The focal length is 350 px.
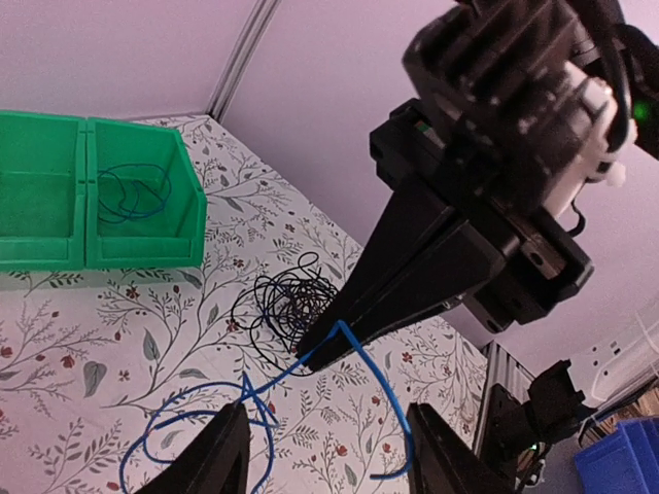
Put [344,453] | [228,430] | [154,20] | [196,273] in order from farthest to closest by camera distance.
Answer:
[154,20] > [196,273] > [344,453] > [228,430]

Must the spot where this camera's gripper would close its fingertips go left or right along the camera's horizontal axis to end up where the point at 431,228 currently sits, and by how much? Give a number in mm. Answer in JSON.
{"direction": "right", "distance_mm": 36}

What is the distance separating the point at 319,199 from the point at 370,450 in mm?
466

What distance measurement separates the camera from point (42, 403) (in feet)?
0.602

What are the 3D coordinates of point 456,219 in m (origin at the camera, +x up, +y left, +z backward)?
(0.008, -0.045, -0.117)

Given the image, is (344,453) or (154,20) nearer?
(344,453)

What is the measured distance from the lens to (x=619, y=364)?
27.4 centimetres

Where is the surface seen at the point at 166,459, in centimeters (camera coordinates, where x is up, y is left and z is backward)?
(-16.4, 12.1, -21.2)

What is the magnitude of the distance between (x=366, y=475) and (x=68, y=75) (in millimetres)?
620

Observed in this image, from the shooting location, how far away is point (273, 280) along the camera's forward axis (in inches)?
16.59

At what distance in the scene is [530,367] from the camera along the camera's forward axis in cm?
57.7

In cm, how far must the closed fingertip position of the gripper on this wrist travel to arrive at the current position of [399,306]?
4.6

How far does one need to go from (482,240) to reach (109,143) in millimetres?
409

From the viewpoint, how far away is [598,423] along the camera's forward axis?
495 millimetres

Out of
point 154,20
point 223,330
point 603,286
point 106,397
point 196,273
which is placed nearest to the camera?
point 106,397

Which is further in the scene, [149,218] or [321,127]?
[321,127]

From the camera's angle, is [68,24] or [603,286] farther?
[603,286]

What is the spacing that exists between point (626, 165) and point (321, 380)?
539 millimetres

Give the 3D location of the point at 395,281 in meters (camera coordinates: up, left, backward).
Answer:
(-0.014, -0.024, -0.120)

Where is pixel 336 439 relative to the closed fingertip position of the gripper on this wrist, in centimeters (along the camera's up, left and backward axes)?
(-13.8, -0.9, -20.8)

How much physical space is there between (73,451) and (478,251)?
28.2cm

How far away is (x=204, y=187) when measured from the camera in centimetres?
47.9

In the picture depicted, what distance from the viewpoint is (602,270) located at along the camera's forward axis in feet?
1.514

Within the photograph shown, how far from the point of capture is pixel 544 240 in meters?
0.109

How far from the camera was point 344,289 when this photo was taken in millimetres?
126

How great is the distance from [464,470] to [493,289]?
0.326 feet

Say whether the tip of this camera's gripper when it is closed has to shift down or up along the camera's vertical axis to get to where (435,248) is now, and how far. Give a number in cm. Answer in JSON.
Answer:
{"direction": "up", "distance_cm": 5.0}
